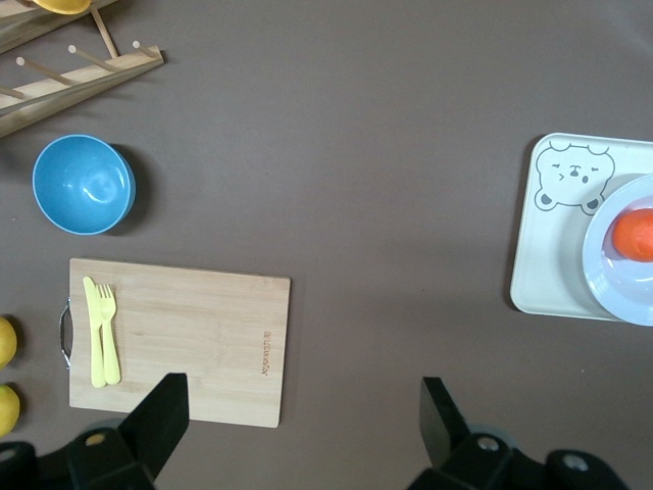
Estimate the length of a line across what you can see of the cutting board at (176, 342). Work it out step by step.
Real size ≈ 32.5 cm
Opposite edges: (73, 333), (283, 353)
Size in pixels = √((283 - 73)² + (353 - 333)²) = 211 px
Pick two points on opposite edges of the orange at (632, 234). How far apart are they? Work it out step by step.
Real size ≈ 6.8 cm
Opposite edges: (632, 210), (632, 259)
Size in pixels = 259 - 210 = 49 px
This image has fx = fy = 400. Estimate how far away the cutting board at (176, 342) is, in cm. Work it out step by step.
Distance from the camera = focal length · real size / size in pixels = 400 · 32.5 / 211 = 61.6 cm
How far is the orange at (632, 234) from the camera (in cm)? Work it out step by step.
Distance from the camera = focal length · real size / size in pixels = 400 · 6.8 / 49 = 55.5 cm
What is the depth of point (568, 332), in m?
0.604
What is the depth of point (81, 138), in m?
0.525
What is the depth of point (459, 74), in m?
0.559
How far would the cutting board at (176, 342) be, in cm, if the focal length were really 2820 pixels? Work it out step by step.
Distance from the camera = focal length · real size / size in pixels = 2820 · 32.5 / 211 = 434.4 cm
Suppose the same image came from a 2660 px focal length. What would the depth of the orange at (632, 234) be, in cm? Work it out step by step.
Distance from the camera = focal length · real size / size in pixels = 2660 · 6.8 / 49 = 369.1 cm
